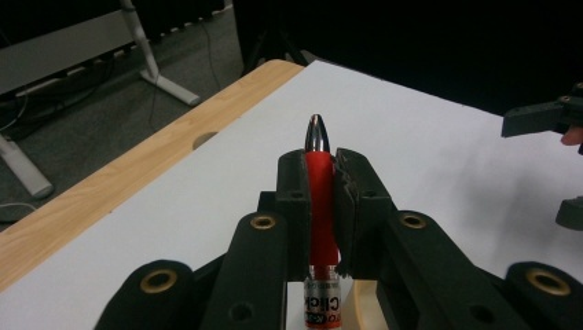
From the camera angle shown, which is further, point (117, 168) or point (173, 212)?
point (117, 168)

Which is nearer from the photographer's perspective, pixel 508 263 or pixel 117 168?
pixel 508 263

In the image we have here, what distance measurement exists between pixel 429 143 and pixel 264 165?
0.21m

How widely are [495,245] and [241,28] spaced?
1420 mm

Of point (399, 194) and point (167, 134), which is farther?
point (167, 134)

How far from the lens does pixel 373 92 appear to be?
45.6 centimetres

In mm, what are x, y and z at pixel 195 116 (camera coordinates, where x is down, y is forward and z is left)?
(-77, 467, 150)

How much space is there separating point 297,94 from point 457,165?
0.24m

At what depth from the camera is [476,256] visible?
10.62 inches

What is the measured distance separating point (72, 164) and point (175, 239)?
132.7 centimetres

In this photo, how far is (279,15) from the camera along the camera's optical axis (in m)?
1.37

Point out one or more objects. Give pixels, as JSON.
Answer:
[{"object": "red pen", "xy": [319, 200]}]

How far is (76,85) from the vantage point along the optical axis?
1.74 metres

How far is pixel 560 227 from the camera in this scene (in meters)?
0.28

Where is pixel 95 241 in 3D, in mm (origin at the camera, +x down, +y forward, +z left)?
(75, 293, 194)

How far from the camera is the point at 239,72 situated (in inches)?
70.73

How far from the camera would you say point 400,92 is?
45.3cm

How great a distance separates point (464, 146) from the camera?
368mm
